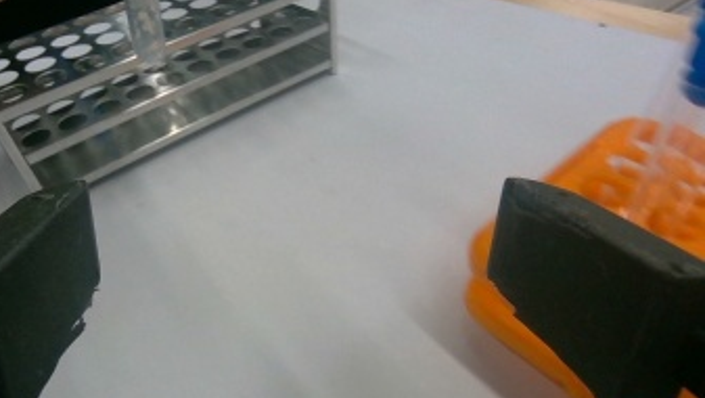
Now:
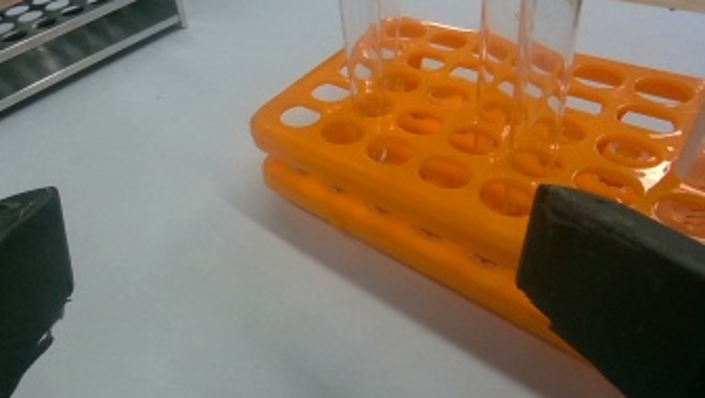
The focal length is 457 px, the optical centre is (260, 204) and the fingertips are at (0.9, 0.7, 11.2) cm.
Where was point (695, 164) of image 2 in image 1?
out of view
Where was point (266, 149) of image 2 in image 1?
[476, 271]
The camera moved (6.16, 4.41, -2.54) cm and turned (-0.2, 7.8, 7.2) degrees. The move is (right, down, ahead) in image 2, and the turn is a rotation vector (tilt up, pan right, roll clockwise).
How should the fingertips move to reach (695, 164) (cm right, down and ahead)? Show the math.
In image 1: out of view, so can't triangulate
Depth by eye ≈ 14.2 cm
Right of the camera ≈ 13.7 cm
Down from the camera ≈ -1.3 cm
From the fingertips = (right, down, depth) - fingertips = (13.7, -1.3, 14.2) - (0.9, 0.7, 11.2) = (12.8, -2.0, 3.0) cm
Between the fingers? no
